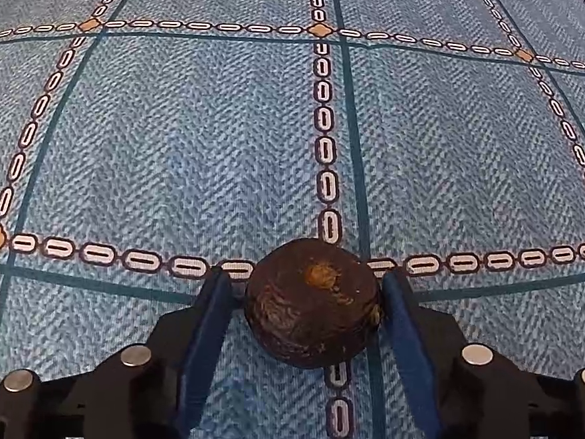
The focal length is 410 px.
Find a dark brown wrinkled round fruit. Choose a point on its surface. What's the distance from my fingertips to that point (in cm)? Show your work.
Where the fingertips would meet: pixel (302, 283), depth ≈ 13.1 cm
Dark brown wrinkled round fruit: pixel (313, 308), depth ≈ 10.2 cm
Forward = object depth − fingertip depth = 10.2 − 13.1 = -2.9 cm
Right of the fingertips ≈ 0.3 cm
Down from the fingertips ≈ -0.1 cm
Straight-line distance = √(forward² + right² + down²) = √((-2.9)² + 0.3² + (-0.1)²) = 2.9 cm
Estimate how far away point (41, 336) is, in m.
0.104
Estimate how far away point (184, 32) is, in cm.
19.3
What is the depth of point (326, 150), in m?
0.156
